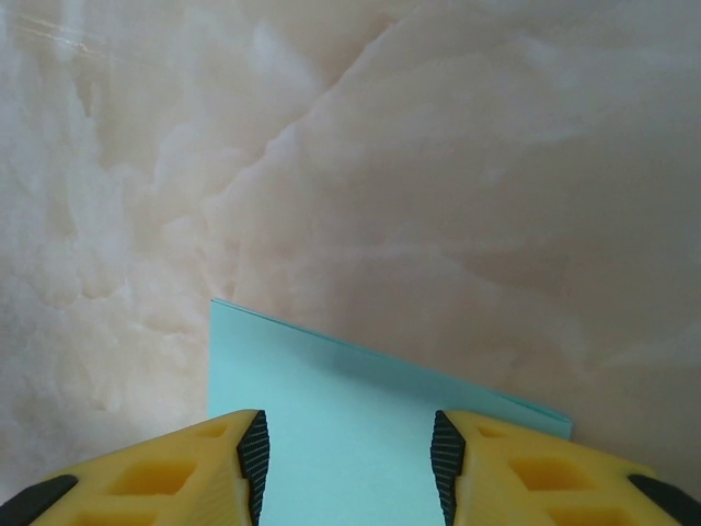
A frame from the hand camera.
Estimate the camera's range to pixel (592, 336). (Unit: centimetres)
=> 7.7cm.
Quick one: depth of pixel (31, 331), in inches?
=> 7.3in.
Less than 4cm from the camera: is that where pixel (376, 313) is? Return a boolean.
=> False
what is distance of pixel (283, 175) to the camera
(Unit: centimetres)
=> 10.6cm.
